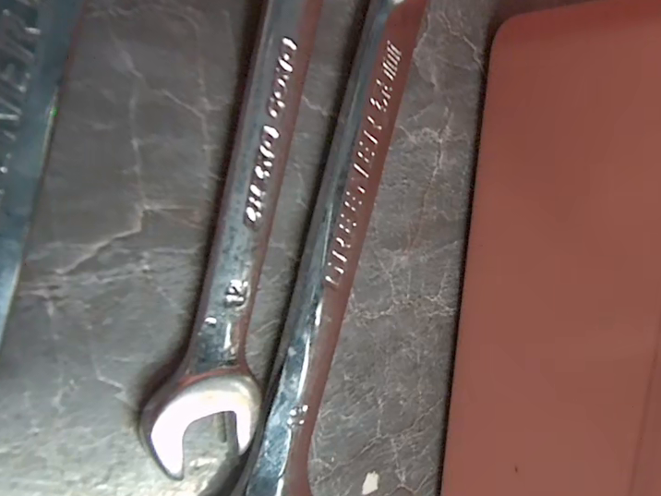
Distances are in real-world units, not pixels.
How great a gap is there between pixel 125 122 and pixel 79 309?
0.037m

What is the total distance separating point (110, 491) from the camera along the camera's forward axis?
0.150m

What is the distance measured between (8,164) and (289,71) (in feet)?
0.188

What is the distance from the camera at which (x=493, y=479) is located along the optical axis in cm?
18.9

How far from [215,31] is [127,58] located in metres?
0.019

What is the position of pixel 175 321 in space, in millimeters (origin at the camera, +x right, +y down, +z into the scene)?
(-33, 16, 151)

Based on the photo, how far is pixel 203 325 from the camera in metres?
0.149

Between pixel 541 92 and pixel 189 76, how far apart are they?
92mm

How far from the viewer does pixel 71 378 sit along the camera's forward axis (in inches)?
5.52

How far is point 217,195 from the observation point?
0.150 meters

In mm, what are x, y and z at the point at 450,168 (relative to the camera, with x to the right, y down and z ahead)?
(39, -23, 191)

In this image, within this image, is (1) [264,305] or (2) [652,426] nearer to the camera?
(2) [652,426]

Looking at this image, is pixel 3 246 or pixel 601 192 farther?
pixel 601 192

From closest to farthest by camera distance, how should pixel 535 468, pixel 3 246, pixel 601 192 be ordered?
1. pixel 3 246
2. pixel 601 192
3. pixel 535 468

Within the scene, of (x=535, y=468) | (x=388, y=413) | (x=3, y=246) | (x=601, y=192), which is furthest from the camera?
(x=388, y=413)

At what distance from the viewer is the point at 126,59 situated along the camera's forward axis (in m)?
0.134

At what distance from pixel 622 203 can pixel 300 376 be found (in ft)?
0.303

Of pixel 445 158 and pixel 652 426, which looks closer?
pixel 652 426

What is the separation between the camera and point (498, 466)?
18.8cm

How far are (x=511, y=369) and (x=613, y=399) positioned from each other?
3.7 centimetres

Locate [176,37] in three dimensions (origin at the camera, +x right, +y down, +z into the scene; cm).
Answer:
(-3.0, -4.0, 13.9)

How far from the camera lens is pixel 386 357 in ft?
0.626

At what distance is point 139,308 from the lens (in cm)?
14.5
